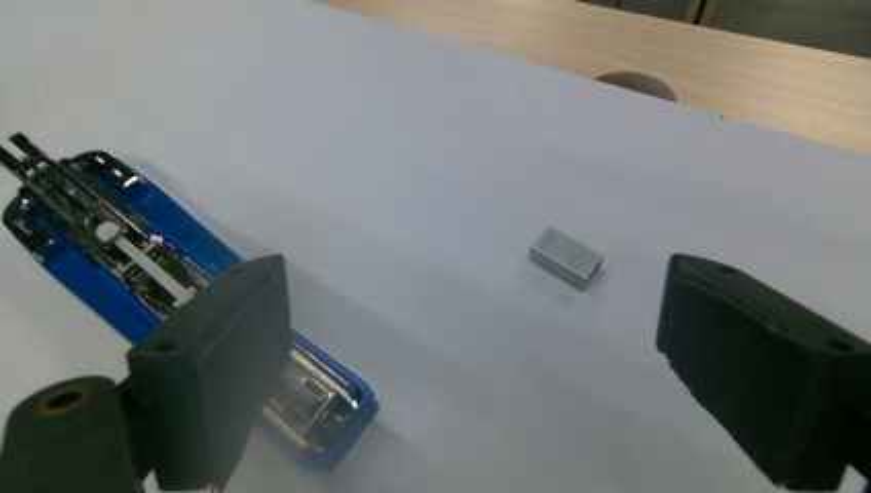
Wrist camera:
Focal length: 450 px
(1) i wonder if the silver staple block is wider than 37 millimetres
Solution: nope
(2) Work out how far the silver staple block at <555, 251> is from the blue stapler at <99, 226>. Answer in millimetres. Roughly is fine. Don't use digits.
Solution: one hundred seventy-five millimetres
